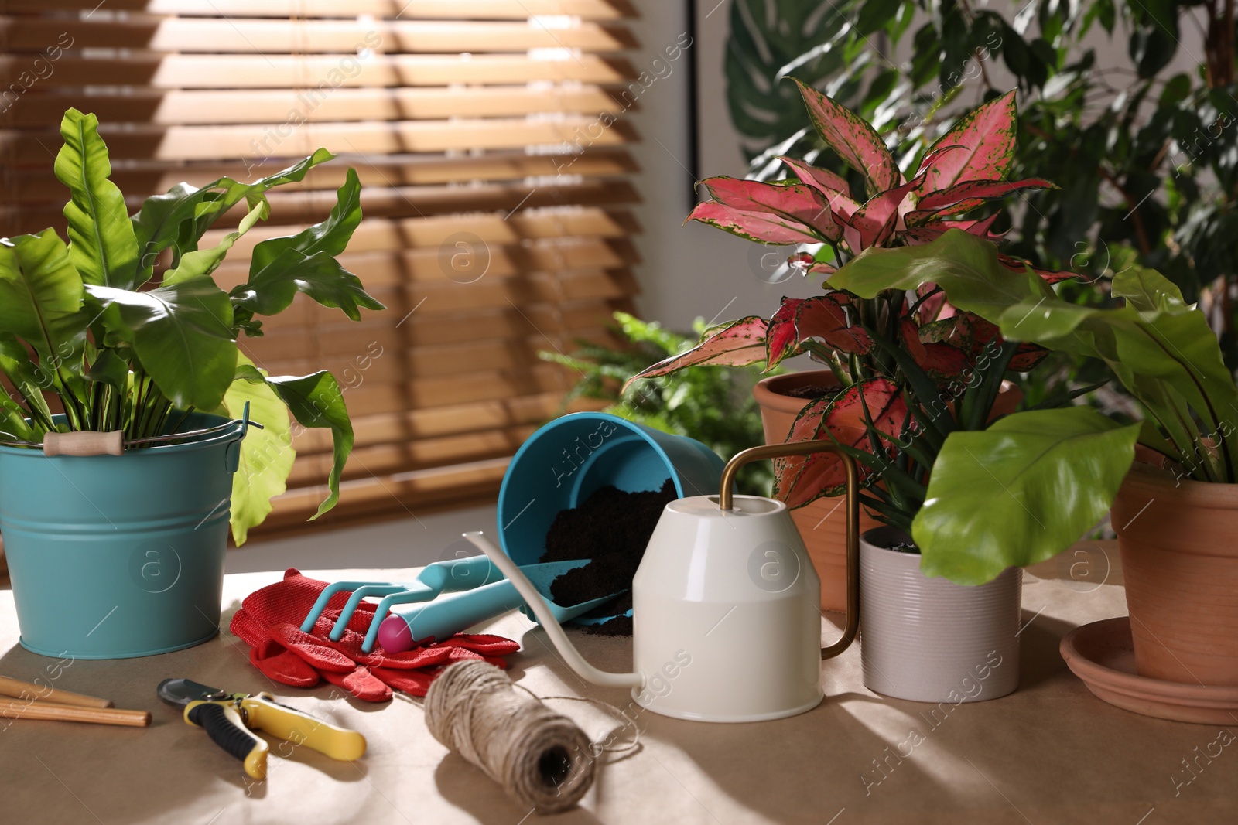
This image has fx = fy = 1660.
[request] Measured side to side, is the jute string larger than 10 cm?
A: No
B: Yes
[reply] A
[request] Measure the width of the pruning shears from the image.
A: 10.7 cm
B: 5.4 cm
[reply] B
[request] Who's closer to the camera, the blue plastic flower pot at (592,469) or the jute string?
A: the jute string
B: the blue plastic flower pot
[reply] A
